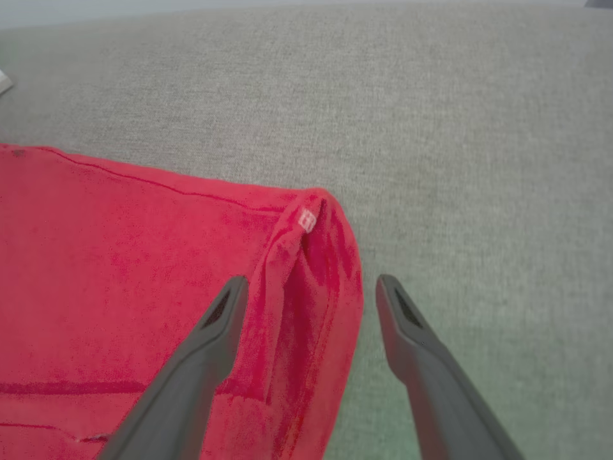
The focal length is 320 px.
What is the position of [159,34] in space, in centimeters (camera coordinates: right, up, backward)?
(-11.1, 14.8, -23.2)

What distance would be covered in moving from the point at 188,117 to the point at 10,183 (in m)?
0.112

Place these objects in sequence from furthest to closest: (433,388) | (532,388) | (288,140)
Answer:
(288,140)
(532,388)
(433,388)

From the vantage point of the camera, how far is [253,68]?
20.3 centimetres

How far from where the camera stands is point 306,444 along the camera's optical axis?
12.2cm

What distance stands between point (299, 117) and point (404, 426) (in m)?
0.160

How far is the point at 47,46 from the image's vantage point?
0.248m

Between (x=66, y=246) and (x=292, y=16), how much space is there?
0.683 ft

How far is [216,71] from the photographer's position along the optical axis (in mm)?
206

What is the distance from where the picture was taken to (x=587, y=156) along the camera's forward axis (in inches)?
6.21

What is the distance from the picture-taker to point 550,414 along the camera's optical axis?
12.1cm

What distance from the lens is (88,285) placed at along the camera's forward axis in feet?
0.497

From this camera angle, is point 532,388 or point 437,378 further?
point 532,388

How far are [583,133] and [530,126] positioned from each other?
0.027 metres

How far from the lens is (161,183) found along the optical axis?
17.1 cm

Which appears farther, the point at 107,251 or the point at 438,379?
the point at 107,251

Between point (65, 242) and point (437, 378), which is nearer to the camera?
point (437, 378)

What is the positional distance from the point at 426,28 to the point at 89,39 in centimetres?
25.6

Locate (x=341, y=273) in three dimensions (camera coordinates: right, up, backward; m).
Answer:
(0.016, -0.019, -0.138)

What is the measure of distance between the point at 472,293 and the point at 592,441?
68mm

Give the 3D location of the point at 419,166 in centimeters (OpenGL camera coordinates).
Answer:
(5.8, 3.3, -16.3)

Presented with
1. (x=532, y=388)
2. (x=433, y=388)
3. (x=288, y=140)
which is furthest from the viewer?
(x=288, y=140)

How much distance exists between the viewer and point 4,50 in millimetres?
257
